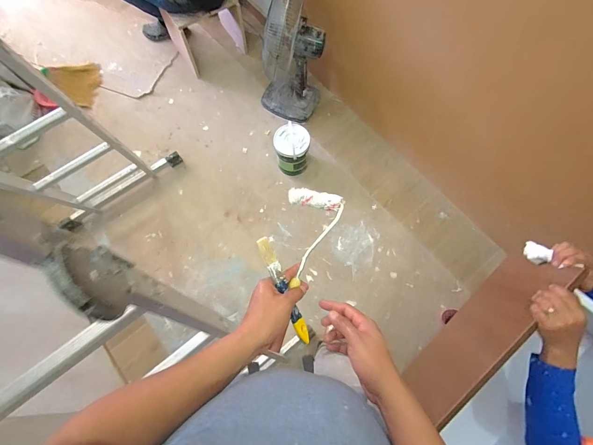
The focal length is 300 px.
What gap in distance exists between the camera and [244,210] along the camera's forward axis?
156.9 centimetres

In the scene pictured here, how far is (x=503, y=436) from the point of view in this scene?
861 mm

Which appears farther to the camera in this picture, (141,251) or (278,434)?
(141,251)

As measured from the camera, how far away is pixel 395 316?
1379mm

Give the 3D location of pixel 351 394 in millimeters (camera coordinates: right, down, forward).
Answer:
(71, 222, 386)

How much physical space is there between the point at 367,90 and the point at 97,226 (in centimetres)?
162.4

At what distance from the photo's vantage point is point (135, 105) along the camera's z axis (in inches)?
70.46

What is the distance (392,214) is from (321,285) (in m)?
0.52

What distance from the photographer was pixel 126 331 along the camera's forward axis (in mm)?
1319

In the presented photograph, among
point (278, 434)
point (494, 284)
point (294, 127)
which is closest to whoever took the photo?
point (278, 434)

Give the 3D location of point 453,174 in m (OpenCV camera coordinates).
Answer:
(0.811, -0.248, 1.548)

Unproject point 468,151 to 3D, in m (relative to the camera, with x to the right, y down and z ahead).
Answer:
(0.843, -0.346, 1.465)

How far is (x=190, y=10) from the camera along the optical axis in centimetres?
154.2

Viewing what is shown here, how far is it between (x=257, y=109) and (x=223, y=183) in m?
0.51

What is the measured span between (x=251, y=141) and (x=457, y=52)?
3.569 ft

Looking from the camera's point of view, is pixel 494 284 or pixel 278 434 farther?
pixel 494 284

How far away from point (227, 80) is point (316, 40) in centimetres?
71.9

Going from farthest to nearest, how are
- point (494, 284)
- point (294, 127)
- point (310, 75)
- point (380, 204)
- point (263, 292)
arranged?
point (310, 75) → point (380, 204) → point (294, 127) → point (494, 284) → point (263, 292)

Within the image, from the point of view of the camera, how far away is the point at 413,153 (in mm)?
1667

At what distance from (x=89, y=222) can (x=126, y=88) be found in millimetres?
855

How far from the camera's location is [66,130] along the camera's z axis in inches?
66.15

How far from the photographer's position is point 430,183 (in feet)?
5.31

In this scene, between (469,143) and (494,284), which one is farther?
(469,143)
